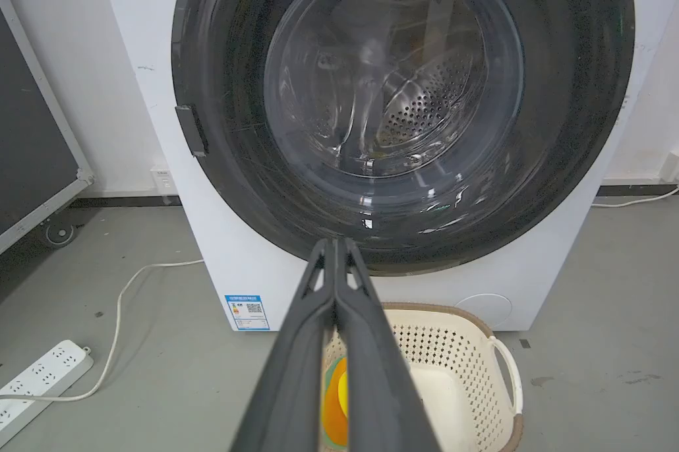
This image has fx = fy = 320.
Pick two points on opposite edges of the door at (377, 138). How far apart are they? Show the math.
Actual size ≈ 47.3 cm
Edge pixels: (200, 138), (608, 138)
Size in pixels = 608 − 200 = 408 px
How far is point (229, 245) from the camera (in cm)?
52.8
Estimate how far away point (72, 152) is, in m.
0.995
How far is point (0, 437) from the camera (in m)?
0.540
